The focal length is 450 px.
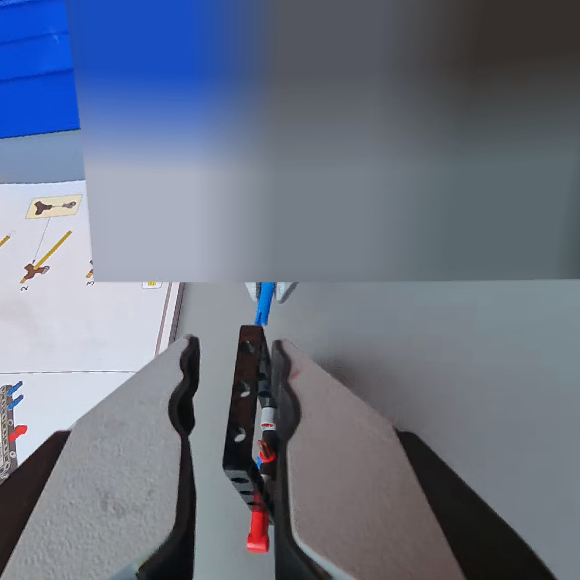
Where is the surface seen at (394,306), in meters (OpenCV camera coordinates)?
(0.057, 0.015, 0.273)

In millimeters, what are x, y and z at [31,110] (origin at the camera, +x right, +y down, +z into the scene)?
(-229, -147, 412)

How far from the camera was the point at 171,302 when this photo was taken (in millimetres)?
283

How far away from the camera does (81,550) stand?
0.06 metres

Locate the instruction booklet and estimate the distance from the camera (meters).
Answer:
[25,348], 0.270 meters

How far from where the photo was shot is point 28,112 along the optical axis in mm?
414

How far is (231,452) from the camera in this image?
132 millimetres

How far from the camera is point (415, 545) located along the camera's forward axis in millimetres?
67

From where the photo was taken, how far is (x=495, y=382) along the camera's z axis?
9.32 inches

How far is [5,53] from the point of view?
371mm

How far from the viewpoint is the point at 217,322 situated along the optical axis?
0.905 feet
